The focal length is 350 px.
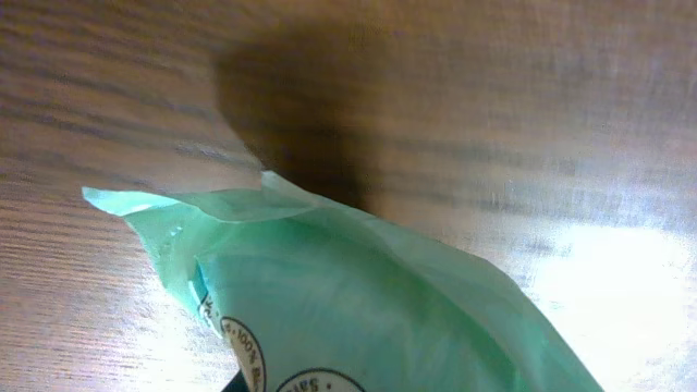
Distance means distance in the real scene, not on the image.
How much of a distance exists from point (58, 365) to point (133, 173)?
82 millimetres

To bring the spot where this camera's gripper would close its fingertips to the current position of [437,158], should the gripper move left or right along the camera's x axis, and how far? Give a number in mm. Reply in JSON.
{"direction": "right", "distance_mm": 21}

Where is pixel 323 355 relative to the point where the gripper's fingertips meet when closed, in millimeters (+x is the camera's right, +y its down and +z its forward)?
(-3, -7, -36)

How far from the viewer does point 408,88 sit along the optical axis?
74 mm

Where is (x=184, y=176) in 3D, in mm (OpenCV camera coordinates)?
(-40, -5, 86)

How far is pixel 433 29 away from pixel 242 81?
41 mm

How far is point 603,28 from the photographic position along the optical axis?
2.66 inches

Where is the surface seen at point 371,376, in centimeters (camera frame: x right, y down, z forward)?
(0.4, 3.0, 5.9)

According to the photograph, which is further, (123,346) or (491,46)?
(123,346)

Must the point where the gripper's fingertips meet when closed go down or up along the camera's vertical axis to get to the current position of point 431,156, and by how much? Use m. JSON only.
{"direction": "up", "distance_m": 0.043}

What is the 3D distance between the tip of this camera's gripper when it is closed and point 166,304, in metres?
0.053

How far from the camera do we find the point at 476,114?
7.6cm

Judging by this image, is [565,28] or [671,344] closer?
[565,28]

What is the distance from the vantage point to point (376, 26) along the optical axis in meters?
0.070

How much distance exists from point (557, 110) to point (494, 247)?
0.035m

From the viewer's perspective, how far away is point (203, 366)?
4.47 inches

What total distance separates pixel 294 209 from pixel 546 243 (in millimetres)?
63

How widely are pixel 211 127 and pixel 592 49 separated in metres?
0.081

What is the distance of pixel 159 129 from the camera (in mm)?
81

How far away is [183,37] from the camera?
0.237 feet

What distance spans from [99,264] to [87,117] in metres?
0.042

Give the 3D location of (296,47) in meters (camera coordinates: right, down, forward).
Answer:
(-0.011, -0.031, 0.072)

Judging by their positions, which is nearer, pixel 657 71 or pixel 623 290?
pixel 657 71

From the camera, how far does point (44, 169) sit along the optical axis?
0.284ft

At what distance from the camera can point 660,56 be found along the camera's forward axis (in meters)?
0.069
